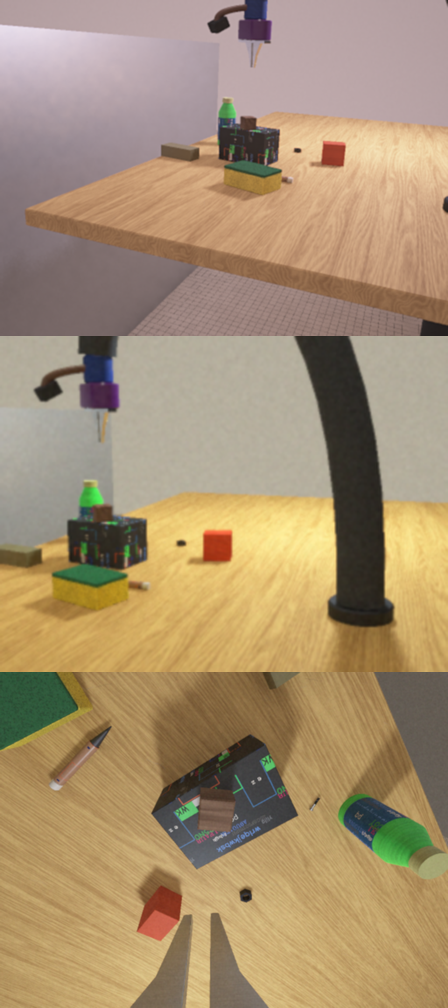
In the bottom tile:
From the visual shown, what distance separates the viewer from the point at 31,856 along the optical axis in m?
0.341

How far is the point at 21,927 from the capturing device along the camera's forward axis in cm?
40.5

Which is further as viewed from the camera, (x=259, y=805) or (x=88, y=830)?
(x=88, y=830)

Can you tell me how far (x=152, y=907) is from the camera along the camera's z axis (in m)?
0.350

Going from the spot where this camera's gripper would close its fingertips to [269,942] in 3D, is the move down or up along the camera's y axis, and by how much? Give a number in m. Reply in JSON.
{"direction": "down", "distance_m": 0.164}

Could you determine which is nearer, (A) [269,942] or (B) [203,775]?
(B) [203,775]

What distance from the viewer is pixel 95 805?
31.1 centimetres

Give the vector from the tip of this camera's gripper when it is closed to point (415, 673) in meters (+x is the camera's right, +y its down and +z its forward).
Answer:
(0.505, -0.464, 0.517)

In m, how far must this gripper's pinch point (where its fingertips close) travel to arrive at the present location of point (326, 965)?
0.531

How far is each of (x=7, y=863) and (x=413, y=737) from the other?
1.104 meters

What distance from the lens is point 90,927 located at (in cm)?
41.6

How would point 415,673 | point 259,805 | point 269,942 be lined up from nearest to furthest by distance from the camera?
1. point 259,805
2. point 269,942
3. point 415,673

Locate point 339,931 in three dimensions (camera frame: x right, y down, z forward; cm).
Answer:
(22.6, 18.0, 47.0)

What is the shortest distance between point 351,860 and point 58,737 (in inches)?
16.95

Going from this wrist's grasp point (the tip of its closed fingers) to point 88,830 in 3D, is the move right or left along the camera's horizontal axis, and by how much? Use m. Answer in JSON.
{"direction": "left", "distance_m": 0.175}

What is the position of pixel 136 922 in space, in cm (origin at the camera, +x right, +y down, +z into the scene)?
(-15.2, 14.3, 41.8)

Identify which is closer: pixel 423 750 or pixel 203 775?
pixel 203 775

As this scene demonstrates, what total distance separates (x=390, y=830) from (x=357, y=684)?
0.164 metres

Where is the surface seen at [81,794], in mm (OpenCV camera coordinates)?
(-179, -57, 303)

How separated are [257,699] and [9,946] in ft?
1.847

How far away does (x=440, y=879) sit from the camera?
0.420m

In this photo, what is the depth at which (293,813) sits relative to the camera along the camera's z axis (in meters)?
0.246

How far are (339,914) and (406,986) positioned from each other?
348 millimetres

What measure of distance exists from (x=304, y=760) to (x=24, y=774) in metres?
0.339

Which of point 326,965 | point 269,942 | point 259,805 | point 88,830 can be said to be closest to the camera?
point 259,805

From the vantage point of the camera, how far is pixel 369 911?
0.447 metres

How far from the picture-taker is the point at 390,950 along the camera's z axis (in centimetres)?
51.2
